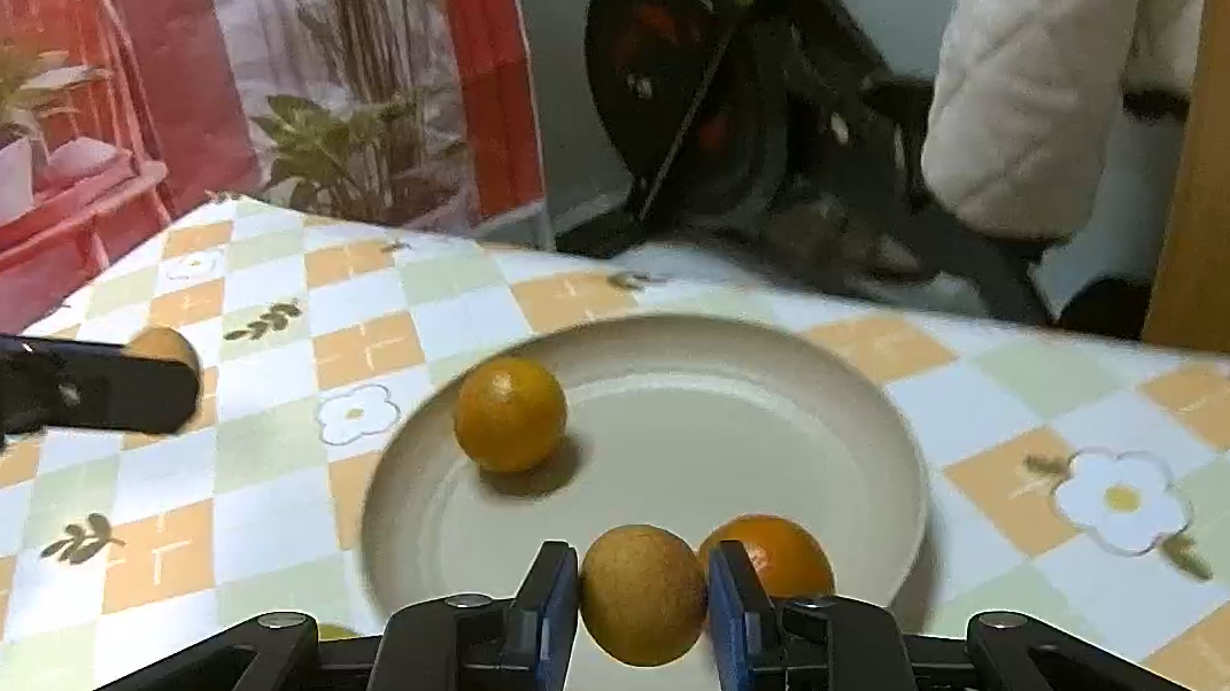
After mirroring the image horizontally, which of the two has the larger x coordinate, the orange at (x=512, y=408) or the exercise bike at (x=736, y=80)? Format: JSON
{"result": "the orange"}

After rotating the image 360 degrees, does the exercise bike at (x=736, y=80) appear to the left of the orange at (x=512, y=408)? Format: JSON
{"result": "no"}

